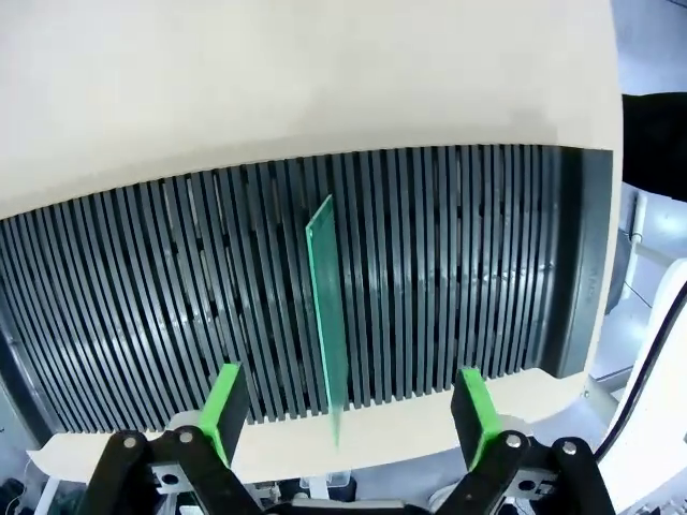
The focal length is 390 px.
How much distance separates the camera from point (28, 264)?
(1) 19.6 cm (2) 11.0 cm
(1)

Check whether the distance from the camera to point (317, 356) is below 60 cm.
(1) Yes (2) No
(1)

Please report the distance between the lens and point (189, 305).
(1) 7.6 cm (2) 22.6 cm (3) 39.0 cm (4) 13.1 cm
(2)

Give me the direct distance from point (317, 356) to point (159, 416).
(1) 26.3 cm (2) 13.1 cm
(2)

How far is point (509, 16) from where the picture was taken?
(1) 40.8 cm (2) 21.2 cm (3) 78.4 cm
(2)

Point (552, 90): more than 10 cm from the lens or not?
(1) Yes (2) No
(1)

